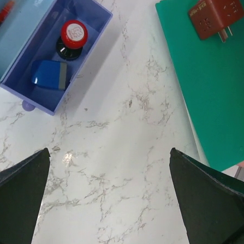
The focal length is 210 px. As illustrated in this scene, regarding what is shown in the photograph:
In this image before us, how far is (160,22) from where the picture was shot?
0.37 m

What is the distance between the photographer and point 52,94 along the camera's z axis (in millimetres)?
342

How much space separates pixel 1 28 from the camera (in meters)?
0.32

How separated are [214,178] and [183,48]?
1.086 ft

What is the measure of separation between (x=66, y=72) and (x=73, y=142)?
11.6 centimetres

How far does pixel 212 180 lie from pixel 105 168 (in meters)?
0.29

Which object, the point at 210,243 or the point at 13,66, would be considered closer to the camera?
the point at 210,243

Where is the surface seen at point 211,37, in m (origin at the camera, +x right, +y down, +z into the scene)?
(0.163, -0.154, 0.398)

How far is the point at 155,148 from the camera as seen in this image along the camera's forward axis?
403mm

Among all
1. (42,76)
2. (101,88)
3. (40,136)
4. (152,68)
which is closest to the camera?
(42,76)

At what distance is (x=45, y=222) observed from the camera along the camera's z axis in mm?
343

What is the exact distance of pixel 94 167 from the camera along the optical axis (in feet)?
1.21

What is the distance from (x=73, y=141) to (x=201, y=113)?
22.9 cm

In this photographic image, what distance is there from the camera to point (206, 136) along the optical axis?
38.6cm

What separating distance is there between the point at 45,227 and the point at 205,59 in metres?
0.40

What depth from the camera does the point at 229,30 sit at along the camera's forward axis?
38.3cm

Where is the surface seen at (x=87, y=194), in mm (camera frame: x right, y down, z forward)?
(-60, 126, 364)

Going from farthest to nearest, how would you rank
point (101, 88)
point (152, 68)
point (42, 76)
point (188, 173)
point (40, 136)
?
point (152, 68)
point (101, 88)
point (40, 136)
point (42, 76)
point (188, 173)

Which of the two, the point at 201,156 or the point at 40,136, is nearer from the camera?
the point at 40,136

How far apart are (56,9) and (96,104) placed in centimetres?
15.5

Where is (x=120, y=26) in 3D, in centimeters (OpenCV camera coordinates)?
(-0.2, -16.9, 38.1)

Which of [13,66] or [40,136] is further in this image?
[40,136]

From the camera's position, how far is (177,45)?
0.38 metres
